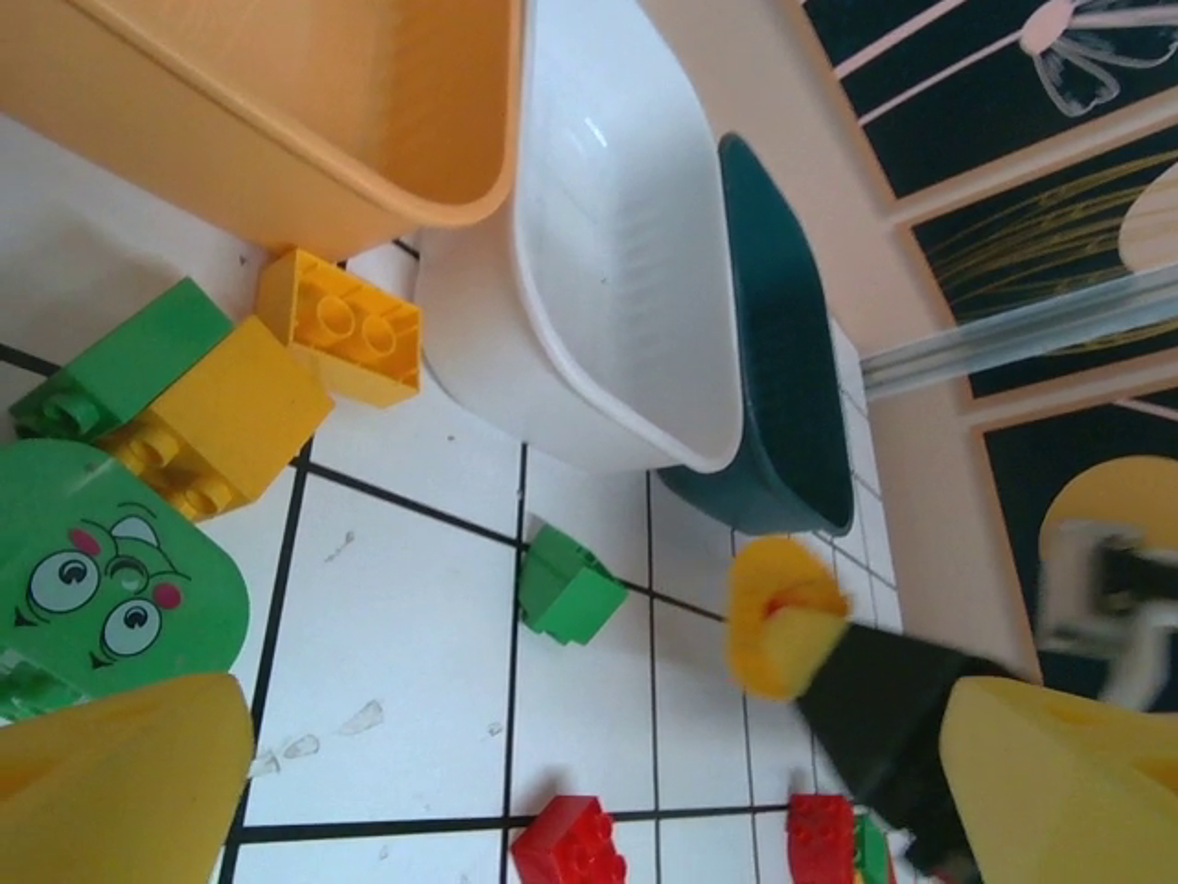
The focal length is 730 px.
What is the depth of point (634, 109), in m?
0.412
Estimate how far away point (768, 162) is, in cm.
62.5
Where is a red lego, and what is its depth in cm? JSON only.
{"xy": [565, 848], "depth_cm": 24.6}
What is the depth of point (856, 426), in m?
0.800
